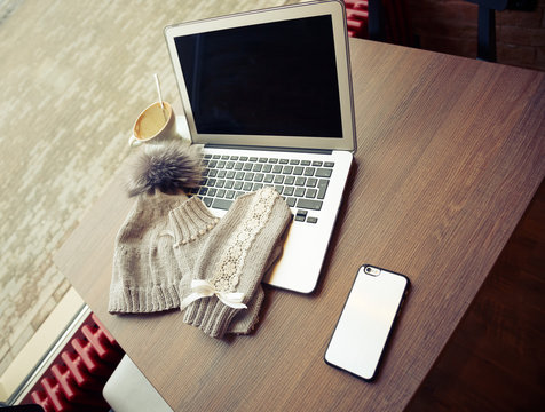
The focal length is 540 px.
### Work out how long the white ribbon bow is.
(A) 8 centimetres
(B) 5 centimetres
(A)

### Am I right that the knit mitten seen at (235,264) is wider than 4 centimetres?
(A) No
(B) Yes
(B)

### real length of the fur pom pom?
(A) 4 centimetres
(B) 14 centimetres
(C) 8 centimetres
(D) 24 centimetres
(B)

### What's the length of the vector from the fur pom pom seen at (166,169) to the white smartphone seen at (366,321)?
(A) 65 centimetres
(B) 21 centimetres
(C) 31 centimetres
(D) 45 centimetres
(D)

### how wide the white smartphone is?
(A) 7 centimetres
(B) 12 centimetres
(A)

